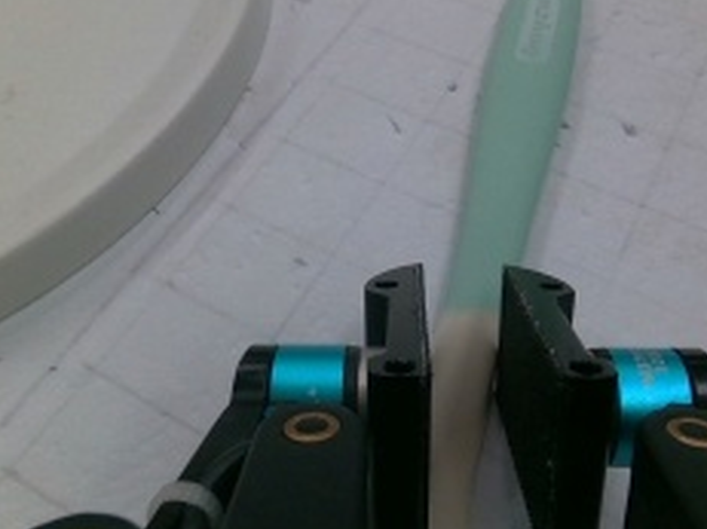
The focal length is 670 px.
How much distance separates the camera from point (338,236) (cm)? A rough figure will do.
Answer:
It's roughly 13 cm from the lens.
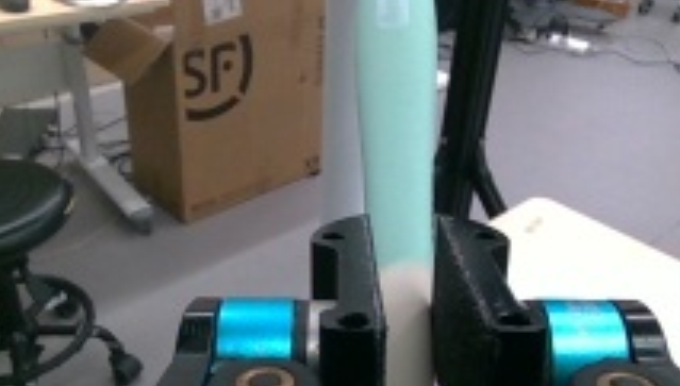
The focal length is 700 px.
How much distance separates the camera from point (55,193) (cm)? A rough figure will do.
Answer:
It's roughly 125 cm from the lens.
